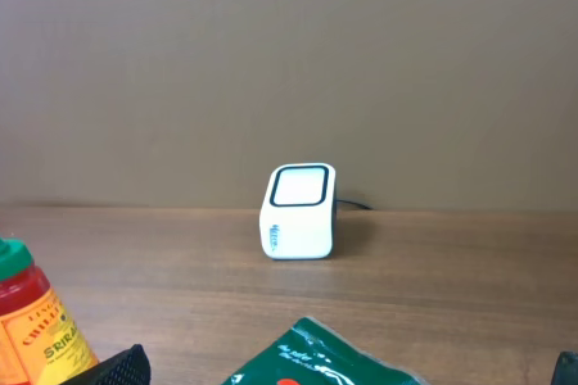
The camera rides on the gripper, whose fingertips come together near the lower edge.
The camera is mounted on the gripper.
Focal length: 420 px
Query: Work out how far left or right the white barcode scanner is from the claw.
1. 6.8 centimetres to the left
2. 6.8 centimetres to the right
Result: 1
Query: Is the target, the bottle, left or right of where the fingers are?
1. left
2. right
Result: 1
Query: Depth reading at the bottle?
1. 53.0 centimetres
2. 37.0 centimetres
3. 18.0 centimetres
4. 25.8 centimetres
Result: 4
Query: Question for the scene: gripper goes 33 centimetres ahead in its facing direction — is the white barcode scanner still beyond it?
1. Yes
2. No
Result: 1
